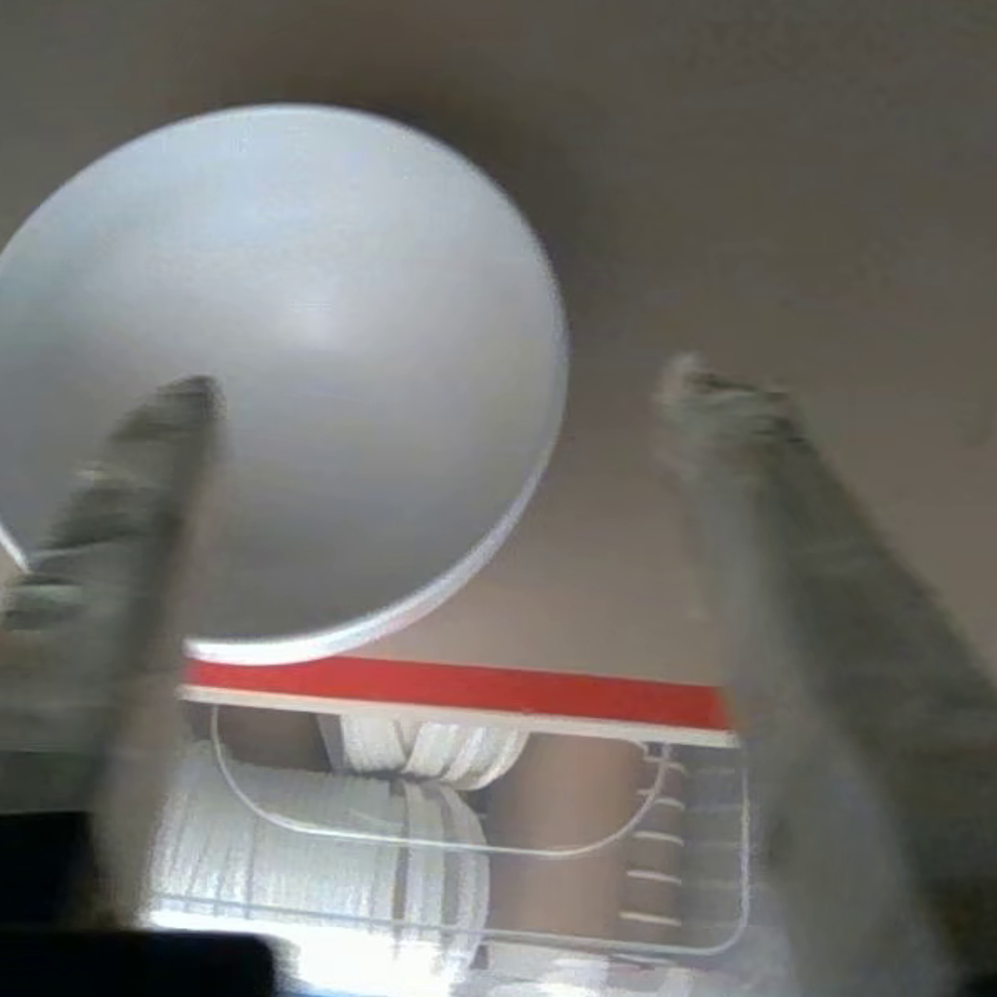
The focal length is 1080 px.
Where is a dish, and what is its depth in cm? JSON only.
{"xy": [271, 343], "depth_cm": 26.0}
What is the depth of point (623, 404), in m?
0.27
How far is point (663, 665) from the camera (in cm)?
23.6
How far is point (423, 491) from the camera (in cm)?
23.4
